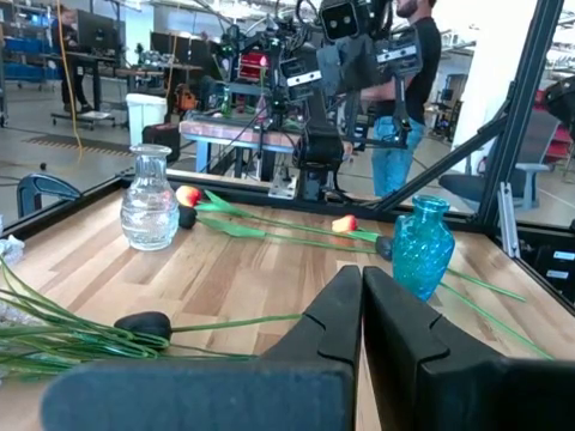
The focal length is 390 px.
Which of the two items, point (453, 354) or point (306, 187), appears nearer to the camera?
point (453, 354)

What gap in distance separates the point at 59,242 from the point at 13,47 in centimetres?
573.1

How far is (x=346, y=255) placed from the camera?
23.35 inches

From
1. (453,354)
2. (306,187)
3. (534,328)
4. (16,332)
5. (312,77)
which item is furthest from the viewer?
(306,187)

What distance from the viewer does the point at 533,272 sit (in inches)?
23.49

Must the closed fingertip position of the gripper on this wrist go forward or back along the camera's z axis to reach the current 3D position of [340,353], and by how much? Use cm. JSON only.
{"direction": "back", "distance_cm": 4.8}

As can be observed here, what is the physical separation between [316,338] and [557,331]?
0.515 m

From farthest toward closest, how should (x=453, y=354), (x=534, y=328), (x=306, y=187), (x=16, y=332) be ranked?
(x=306, y=187) → (x=534, y=328) → (x=16, y=332) → (x=453, y=354)

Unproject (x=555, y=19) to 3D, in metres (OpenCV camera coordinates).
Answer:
(0.460, -0.338, 0.620)

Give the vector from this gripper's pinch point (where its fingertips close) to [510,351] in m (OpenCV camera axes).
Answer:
(0.221, 0.128, 0.288)

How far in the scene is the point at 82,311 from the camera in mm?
403

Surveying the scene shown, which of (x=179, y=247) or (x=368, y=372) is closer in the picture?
(x=368, y=372)

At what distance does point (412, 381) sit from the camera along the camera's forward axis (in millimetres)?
61

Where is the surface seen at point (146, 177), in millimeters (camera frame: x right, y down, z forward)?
(-164, -44, 476)

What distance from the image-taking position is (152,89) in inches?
199.97

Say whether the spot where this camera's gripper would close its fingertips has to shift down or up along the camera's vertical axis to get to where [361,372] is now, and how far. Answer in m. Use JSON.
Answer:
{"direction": "down", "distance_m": 0.124}

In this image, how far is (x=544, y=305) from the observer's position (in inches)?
19.63

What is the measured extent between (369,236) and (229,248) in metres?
0.247

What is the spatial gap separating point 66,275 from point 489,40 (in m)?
3.637

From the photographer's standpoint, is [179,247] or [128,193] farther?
[179,247]

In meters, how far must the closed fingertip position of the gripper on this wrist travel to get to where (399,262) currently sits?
0.373

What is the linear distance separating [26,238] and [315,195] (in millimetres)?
460

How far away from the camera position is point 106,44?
4767mm

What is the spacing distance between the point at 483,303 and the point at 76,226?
1.915ft

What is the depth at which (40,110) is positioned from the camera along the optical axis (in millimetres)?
5589

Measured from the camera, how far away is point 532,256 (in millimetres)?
751

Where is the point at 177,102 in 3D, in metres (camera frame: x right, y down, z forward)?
(-1.365, -1.427, 5.071)
